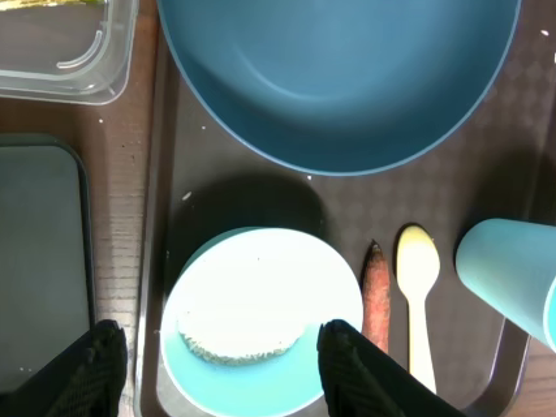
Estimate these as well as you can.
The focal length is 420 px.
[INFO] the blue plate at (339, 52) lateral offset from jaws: 3.0 inches right
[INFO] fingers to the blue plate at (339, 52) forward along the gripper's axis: 8.2 inches
